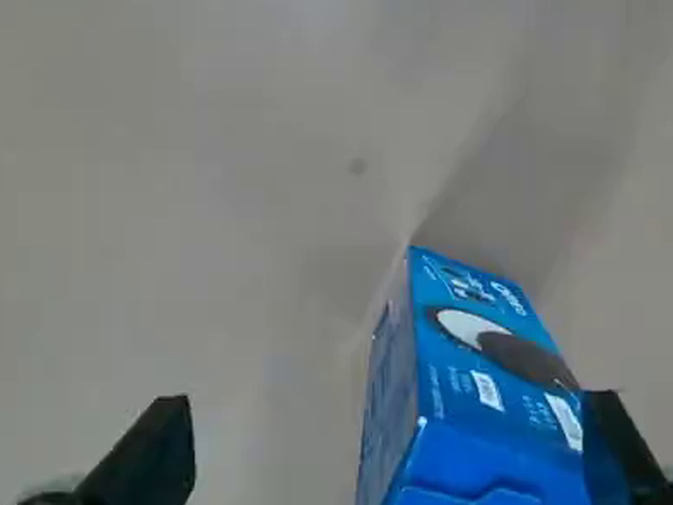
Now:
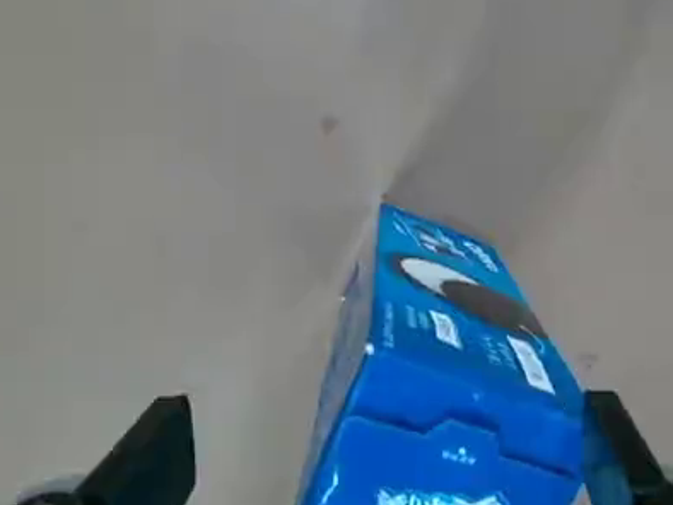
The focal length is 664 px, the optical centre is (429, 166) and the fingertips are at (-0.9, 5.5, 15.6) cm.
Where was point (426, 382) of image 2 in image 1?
[475, 451]
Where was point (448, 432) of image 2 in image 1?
[497, 499]
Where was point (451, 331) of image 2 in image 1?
[494, 394]
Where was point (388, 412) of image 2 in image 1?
[440, 481]
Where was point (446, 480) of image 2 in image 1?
out of view
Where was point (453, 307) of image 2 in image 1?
[490, 363]
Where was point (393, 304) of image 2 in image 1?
[436, 366]
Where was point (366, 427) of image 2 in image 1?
[419, 496]
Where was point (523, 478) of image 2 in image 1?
out of view
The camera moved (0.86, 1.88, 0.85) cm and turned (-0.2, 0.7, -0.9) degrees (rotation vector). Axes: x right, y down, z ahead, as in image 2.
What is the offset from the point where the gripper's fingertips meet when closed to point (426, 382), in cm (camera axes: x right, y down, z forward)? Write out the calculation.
Match in image 1: (475, 451)
Lens distortion: small
Corrected for the turn = (475, 451) rotated by (0.2, -0.7, 0.9) degrees = (462, 449)
Shift in y = 449 − 382 = 67 px
Pixels from centre = 449 − 166 = 283 px
Depth = (focal length × move down − pixels from centre × move ahead) / shift = (664 × 1.88 − 283 × 0.85) / 67 = (1248.32 − 240.55) / 67 = 1007.77 / 67 = 15.0 cm
Right of the camera = (x − centre x) × depth / focal length = (426 − 429) × 15.0 / 664 = -0.1 cm
Down from the camera = (y − centre y) × depth / focal length = (382 − 166) × 15.0 / 664 = 4.9 cm
Offset = (right, down, depth) − fingertips = (-0.1, 4.9, 15.0) − (-0.9, 5.5, 15.6) = (0.8, -0.6, -0.6) cm
Is that point where the fingertips would close? yes
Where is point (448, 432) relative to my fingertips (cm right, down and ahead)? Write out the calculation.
Match in image 1: (497, 499)
Lens distortion: small
Corrected for the turn = (497, 499) rotated by (0.2, -0.7, 0.9) degrees = (483, 497)
Shift in y = 497 − 432 = 65 px
Pixels from centre = 497 − 166 = 331 px
Depth = (focal length × move down − pixels from centre × move ahead) / shift = (664 × 1.88 − 331 × 0.85) / 65 = (1248.32 − 281.35) / 65 = 966.97 / 65 = 14.9 cm
Right of the camera = (x − centre x) × depth / focal length = (448 − 429) × 14.9 / 664 = 0.4 cm
Down from the camera = (y − centre y) × depth / focal length = (432 − 166) × 14.9 / 664 = 6.0 cm
Offset = (right, down, depth) − fingertips = (0.4, 6.0, 14.9) − (-0.9, 5.5, 15.6) = (1.3, 0.5, -0.7) cm
Is that point where the fingertips would close? yes
